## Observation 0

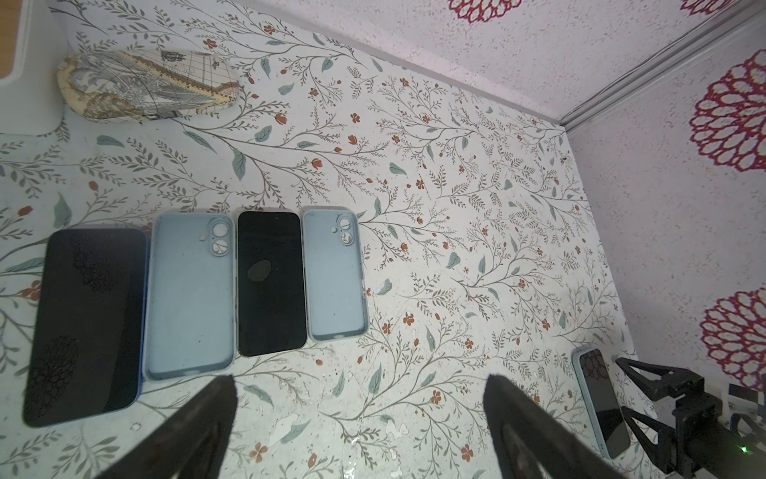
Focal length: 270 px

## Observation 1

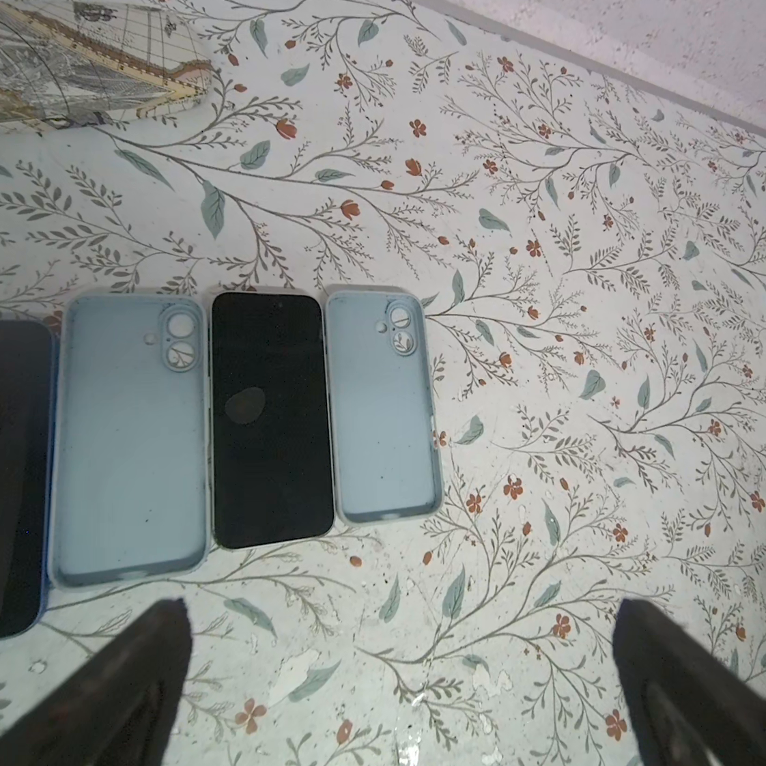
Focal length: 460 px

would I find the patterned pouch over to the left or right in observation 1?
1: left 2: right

1

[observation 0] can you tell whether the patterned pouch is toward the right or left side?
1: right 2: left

2

